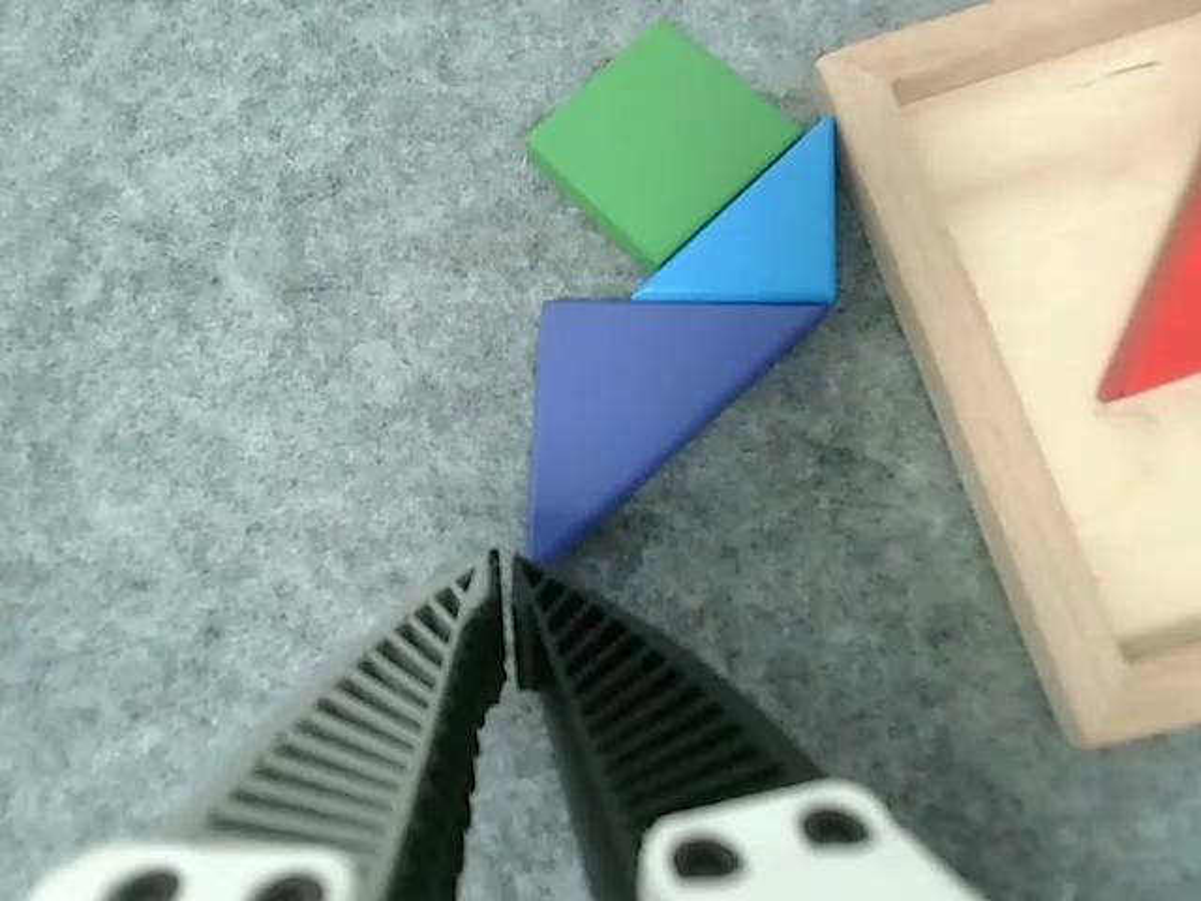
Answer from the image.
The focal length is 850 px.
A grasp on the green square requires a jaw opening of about 4 centimeters.
